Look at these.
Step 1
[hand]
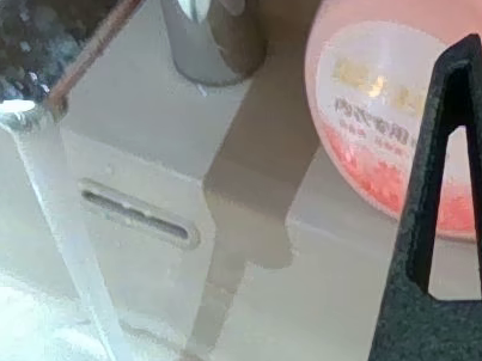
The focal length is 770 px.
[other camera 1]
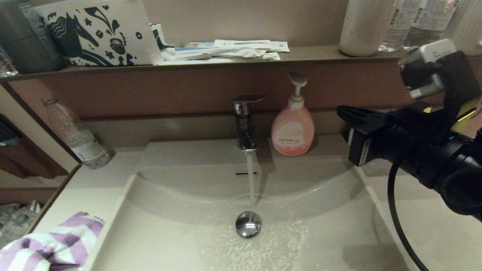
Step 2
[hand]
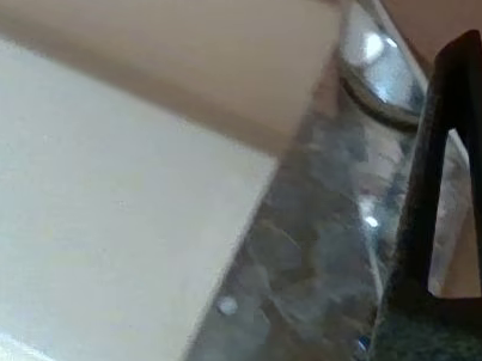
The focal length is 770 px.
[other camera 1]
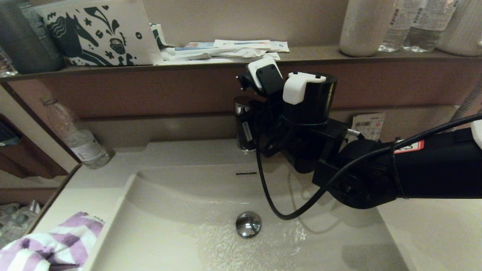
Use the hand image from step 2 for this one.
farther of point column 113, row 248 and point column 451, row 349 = point column 113, row 248
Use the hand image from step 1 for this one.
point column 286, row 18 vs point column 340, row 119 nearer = point column 340, row 119
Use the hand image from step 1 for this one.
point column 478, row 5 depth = 24 cm
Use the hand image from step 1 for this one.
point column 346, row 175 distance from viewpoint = 34 cm
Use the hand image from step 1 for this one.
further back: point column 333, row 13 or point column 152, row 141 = point column 152, row 141
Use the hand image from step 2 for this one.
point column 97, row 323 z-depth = 28 cm
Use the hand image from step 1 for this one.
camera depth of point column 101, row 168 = 40 cm
